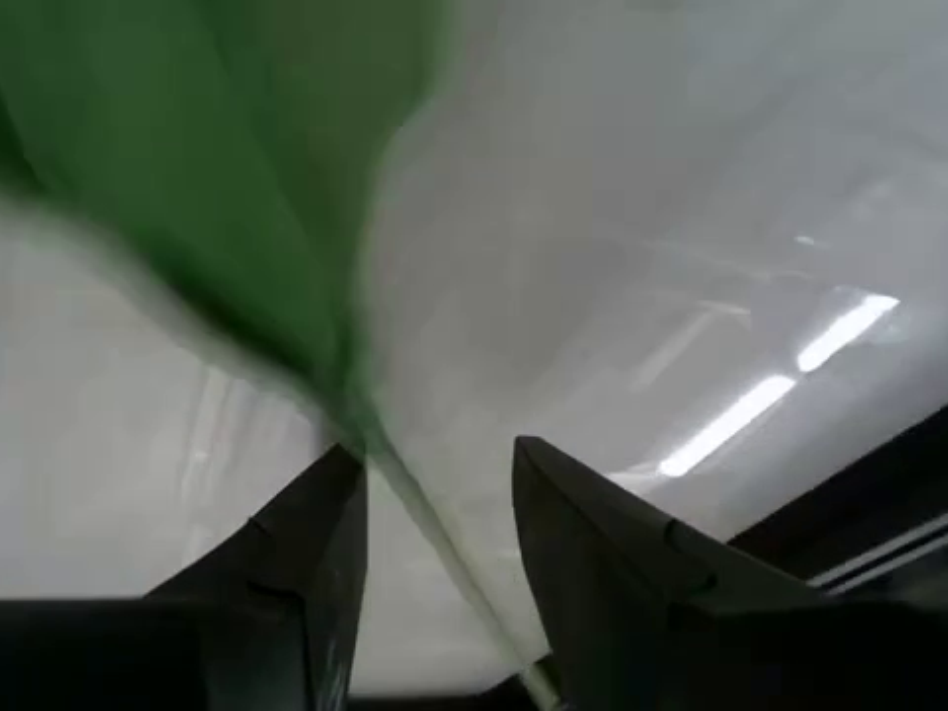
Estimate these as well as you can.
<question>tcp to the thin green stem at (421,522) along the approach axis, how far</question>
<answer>4.0 centimeters.</answer>
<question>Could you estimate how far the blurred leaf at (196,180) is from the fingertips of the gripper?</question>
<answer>6.0 centimeters.</answer>
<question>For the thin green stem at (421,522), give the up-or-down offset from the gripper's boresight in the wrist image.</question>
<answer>Down: 3.9 centimeters.</answer>
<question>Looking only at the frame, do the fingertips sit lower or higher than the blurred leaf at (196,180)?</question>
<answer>Lower.</answer>
